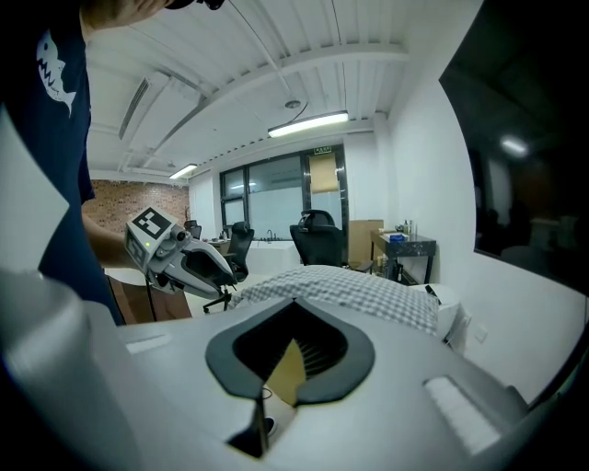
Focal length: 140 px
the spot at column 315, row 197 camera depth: 3.00 m
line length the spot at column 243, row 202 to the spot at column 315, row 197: 1.93 m
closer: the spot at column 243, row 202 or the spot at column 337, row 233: The spot at column 337, row 233
